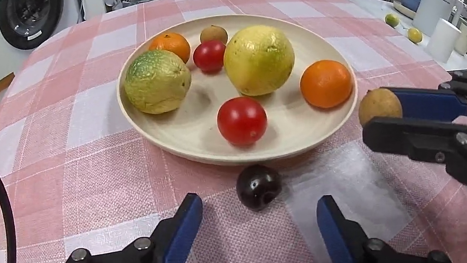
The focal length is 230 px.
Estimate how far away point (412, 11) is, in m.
0.744
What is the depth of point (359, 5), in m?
0.714
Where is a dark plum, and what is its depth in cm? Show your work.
Position in the image: (258, 187)
Edges: (241, 202), (274, 169)
Size in pixels = sqrt((274 - 241)^2 + (202 - 169)^2) = 47 px
True size: about 2.5 cm
Distance = focal length * true size / size in pixels = 230 * 2.5 / 47 = 12.2 cm
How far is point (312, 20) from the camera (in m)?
0.313
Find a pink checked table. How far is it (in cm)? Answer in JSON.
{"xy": [78, 166], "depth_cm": 13.1}
